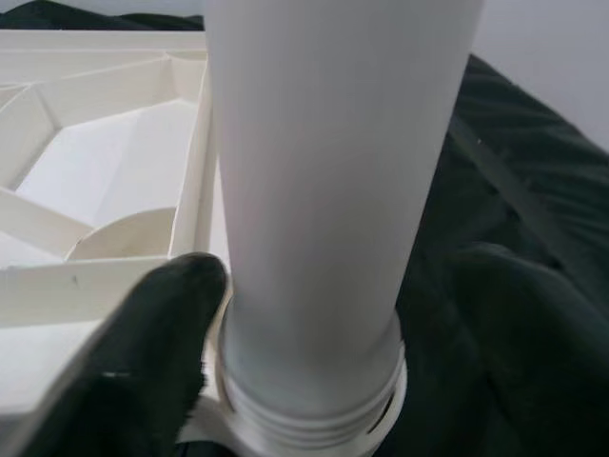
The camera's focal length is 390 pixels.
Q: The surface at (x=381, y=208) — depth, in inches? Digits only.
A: 2.5
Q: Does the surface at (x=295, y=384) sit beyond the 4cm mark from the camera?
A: Yes
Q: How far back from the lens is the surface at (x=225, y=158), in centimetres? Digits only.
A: 6.9
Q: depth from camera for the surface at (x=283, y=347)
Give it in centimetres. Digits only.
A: 8.0
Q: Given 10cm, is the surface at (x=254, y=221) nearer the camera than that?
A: Yes
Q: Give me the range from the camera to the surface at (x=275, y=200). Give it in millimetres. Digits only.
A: 63
